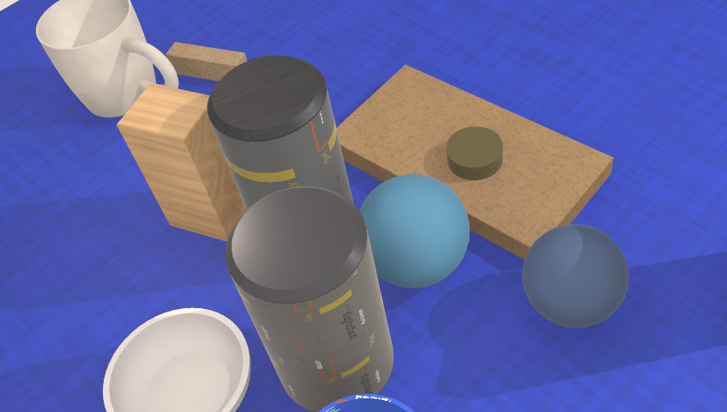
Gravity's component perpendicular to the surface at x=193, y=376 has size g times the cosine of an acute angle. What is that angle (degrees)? 0
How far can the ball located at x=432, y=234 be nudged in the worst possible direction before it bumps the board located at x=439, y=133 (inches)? 0.4
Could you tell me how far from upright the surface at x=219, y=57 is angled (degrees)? 88
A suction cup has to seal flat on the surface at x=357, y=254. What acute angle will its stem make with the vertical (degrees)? 46
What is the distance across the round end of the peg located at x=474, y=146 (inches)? 1.4
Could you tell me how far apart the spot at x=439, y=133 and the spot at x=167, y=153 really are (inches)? 7.2
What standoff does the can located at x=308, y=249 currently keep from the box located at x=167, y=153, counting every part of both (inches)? 3.4
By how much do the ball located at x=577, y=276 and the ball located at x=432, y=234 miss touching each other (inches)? 1.3
